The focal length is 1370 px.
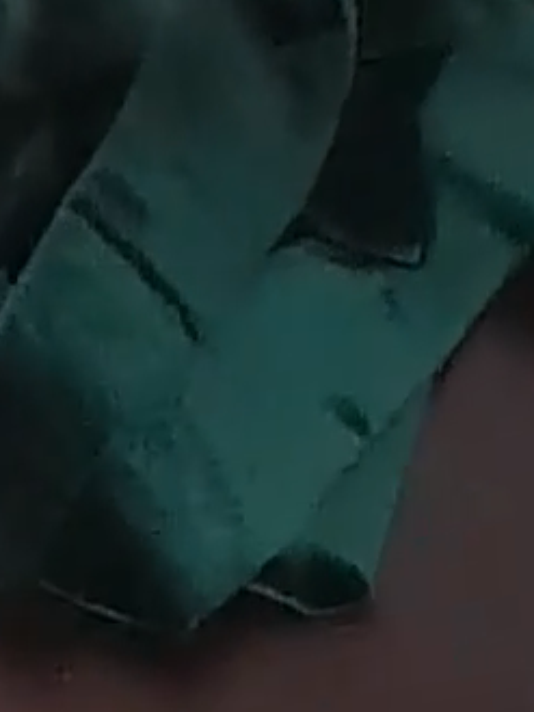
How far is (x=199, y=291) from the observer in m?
0.266

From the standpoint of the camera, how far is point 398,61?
30.2cm

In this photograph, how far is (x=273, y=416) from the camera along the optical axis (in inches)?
10.14

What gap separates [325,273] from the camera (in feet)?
0.914

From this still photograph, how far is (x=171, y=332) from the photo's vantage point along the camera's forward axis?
0.255 m

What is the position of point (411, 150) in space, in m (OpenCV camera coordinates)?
(0.031, -0.044, 0.293)

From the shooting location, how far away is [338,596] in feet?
0.861

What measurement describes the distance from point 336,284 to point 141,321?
0.044 meters

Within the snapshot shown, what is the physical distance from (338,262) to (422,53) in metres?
0.061

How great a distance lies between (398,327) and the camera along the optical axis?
278 mm

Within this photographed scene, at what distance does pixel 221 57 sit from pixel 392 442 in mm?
85

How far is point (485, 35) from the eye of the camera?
0.316m

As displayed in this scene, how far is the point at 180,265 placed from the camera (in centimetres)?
26.7

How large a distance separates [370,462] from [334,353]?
0.023 m

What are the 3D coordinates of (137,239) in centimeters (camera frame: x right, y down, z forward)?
(-2.5, -2.2, 26.3)

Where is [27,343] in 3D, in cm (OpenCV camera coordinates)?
(-4.3, -0.2, 24.6)
